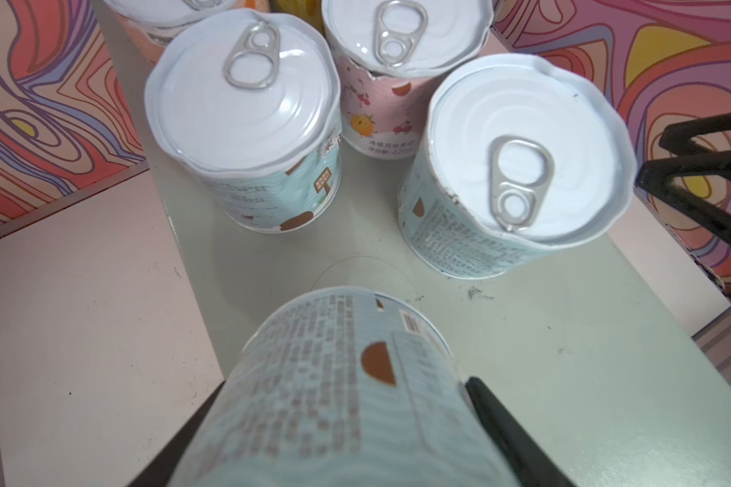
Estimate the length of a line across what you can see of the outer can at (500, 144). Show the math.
True size ≈ 7.5 cm
Endpoints: (470, 62), (541, 256)
Size in pixels = √((541 − 470)² + (256 − 62)²) = 207 px
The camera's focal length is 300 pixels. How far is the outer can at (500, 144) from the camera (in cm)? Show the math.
Distance from the camera = focal length × true size / size in pixels = 300 × 7.5 / 207 = 10.9 cm
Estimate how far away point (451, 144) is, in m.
0.110
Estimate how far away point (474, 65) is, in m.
0.117
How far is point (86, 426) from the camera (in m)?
0.440
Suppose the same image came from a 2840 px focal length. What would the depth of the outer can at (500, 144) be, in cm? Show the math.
Distance from the camera = focal length × true size / size in pixels = 2840 × 7.5 / 207 = 102.9 cm
